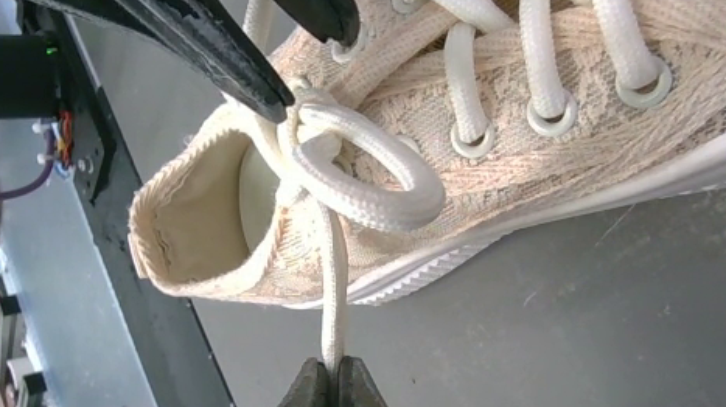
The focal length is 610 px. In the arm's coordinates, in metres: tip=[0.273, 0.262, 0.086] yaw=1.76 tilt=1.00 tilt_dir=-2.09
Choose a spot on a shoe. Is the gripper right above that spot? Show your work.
Shoe: at (673, 59)
Where the gripper would land: (514, 310)
Offset right in the image ≈ 0.061 m
Offset up in the image ≈ 0.070 m
Image right, in the arm's axes = (cos(yaw), sin(yaw)) = (cos(1.76), sin(1.76)) = (-0.188, 0.982)
Image up, in the arm's axes = (-sin(yaw), cos(yaw)) = (-0.982, -0.188)
Move = offset right × image right + offset up × image up = 0.061 × (-0.188, 0.982) + 0.070 × (-0.982, -0.188) = (-0.080, 0.047) m
New position = tip + move = (0.273, 0.262) + (-0.080, 0.047) = (0.193, 0.309) m
Distance to move = √((-0.080)² + 0.047²) = 0.093 m
Lined up (within 0.02 m)? 0.093 ≥ 0.02, so no
